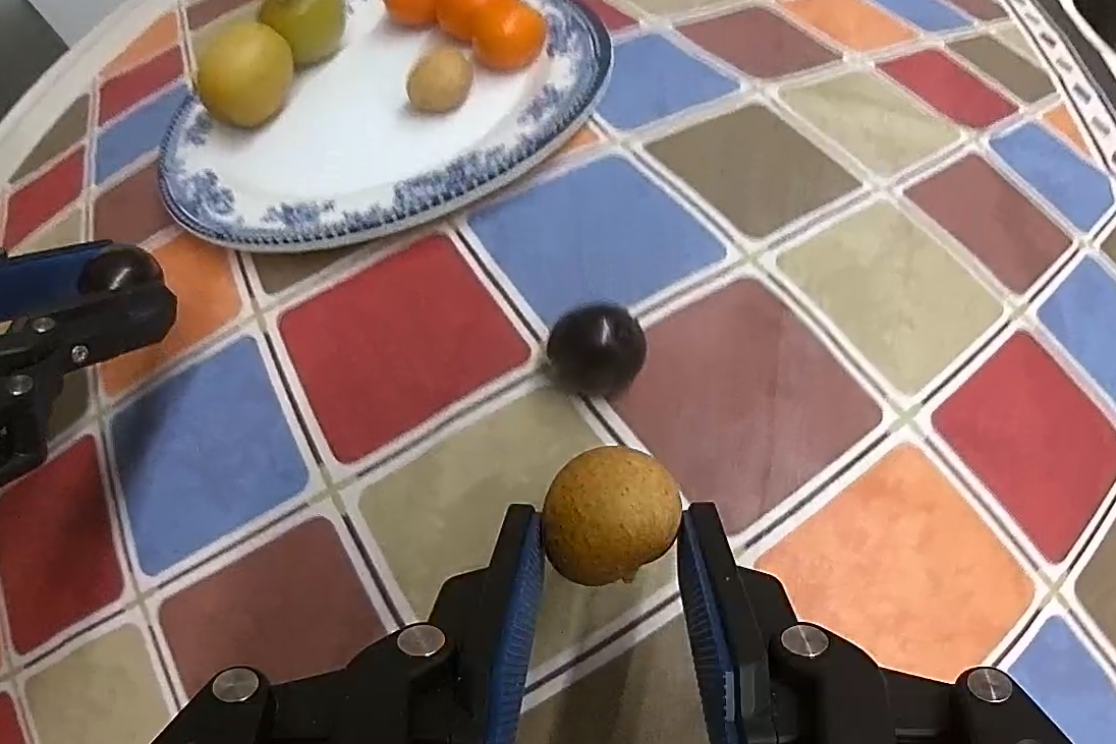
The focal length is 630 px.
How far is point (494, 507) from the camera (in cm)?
16.3
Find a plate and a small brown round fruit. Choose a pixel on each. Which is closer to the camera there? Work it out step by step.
Plate: at (348, 165), depth ≈ 23.1 cm
Small brown round fruit: at (614, 500), depth ≈ 10.9 cm
Compare the depths: 10.9 < 23.1
Answer: small brown round fruit
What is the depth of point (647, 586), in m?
0.15
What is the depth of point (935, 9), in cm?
33.8
